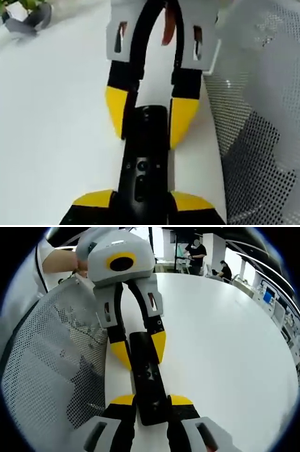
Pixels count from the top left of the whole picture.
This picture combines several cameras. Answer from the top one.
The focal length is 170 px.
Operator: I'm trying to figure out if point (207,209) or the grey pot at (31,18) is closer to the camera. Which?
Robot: Point (207,209) is nearer.
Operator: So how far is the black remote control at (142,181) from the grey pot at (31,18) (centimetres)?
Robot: About 60.6 centimetres apart.
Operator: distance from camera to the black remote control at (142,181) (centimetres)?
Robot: That's 11.8 centimetres.
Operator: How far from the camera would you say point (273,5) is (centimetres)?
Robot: Approximately 14.5 centimetres.
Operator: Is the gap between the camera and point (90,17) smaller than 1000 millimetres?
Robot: Yes.
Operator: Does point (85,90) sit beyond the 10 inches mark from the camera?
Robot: No.
